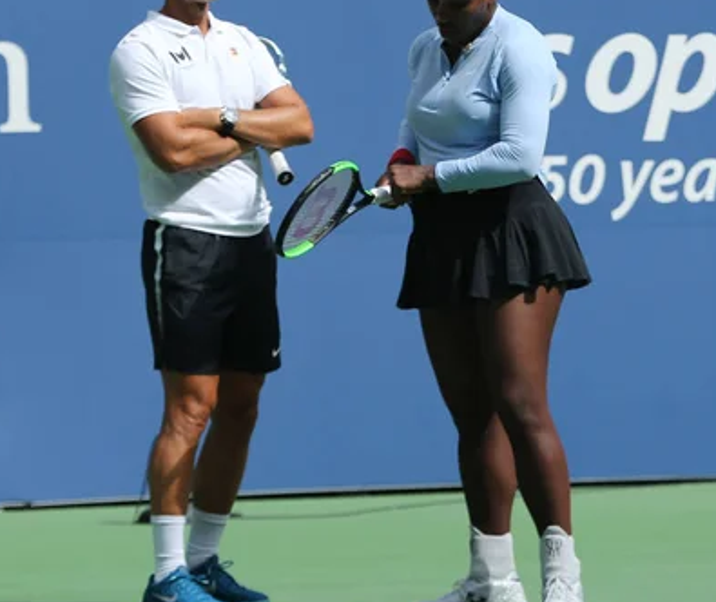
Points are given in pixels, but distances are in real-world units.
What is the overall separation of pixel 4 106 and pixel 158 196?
4.47 metres

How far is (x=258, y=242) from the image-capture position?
1213 centimetres

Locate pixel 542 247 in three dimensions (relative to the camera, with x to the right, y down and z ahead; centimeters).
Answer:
(45, -13, 1129)

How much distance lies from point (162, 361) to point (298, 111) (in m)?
0.80

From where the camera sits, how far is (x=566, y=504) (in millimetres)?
11301

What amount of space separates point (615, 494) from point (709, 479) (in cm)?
59

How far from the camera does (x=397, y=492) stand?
1710 cm

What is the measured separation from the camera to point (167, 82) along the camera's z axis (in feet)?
39.1

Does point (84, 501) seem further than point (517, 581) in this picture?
Yes

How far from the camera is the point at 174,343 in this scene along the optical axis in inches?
465

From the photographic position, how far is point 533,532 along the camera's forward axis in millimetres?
15140

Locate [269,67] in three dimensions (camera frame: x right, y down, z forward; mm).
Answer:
(-236, -619, 12394)

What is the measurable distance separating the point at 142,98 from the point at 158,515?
1.05m

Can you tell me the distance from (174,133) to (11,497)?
4.96m

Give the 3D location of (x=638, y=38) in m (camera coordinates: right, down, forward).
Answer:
(1.03, -0.96, 17.14)

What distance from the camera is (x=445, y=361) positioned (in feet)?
38.3

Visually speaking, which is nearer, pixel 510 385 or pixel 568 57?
pixel 510 385

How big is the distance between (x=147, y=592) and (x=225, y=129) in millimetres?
1192

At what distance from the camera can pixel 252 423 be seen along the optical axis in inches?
488

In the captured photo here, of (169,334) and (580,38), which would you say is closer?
(169,334)

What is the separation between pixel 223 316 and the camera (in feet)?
39.2
